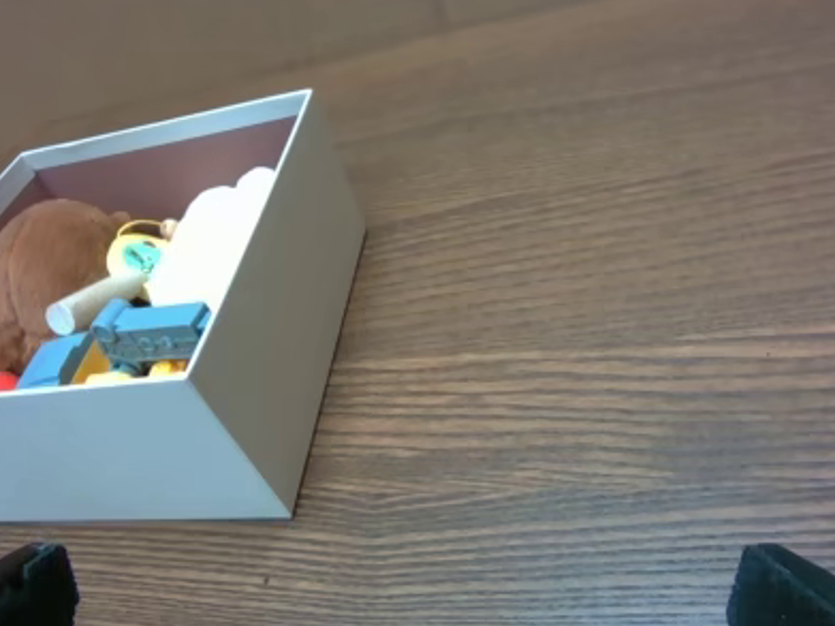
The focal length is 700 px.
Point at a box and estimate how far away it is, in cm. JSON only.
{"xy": [182, 447], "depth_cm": 25.4}
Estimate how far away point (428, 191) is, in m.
0.426
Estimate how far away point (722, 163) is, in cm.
36.5
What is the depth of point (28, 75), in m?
0.690
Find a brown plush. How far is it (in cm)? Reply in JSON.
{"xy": [45, 261], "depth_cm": 33.7}
